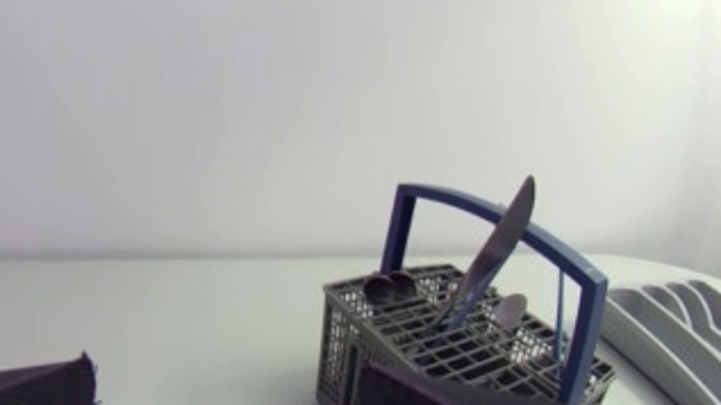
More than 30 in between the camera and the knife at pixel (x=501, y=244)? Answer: No.
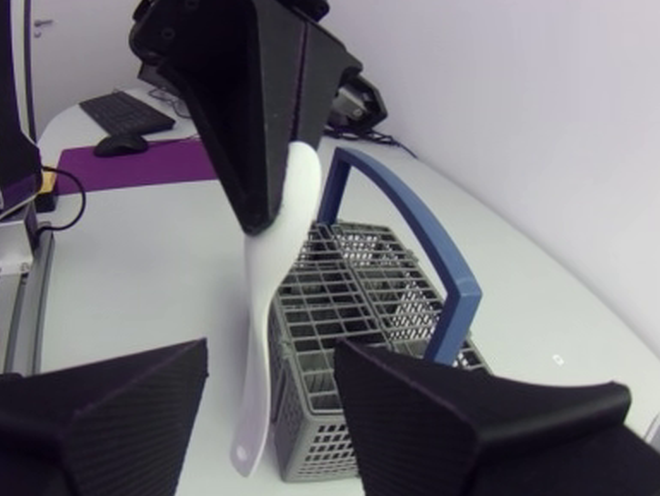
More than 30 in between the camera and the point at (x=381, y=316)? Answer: No.
